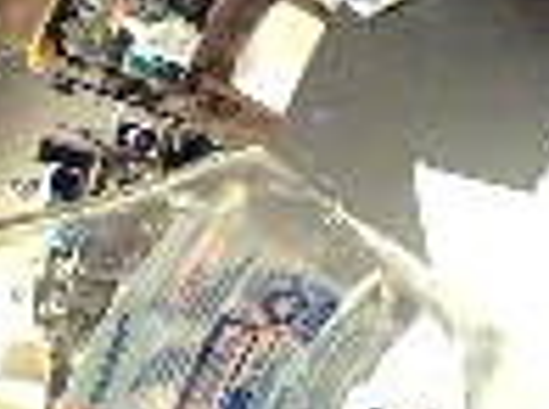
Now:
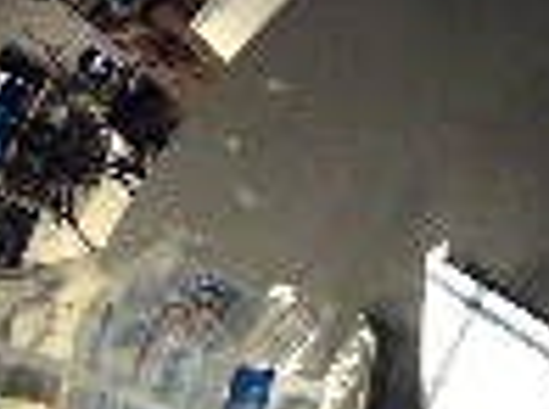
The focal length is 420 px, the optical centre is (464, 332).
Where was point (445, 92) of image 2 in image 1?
[417, 92]
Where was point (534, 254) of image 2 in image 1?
[466, 154]
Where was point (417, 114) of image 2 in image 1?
[405, 108]
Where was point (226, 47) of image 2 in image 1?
[272, 96]
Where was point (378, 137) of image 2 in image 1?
[389, 125]
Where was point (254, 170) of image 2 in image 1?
[326, 163]
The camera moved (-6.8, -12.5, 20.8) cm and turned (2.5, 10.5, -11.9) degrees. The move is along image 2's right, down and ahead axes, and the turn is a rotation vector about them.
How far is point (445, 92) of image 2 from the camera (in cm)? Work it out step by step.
In image 1: (417, 92)
Lens distortion: too large to triangulate
Depth by eye ≈ 23.9 cm
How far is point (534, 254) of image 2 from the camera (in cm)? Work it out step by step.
In image 1: (466, 154)
Lens distortion: too large to triangulate
Depth by eye ≈ 19.0 cm
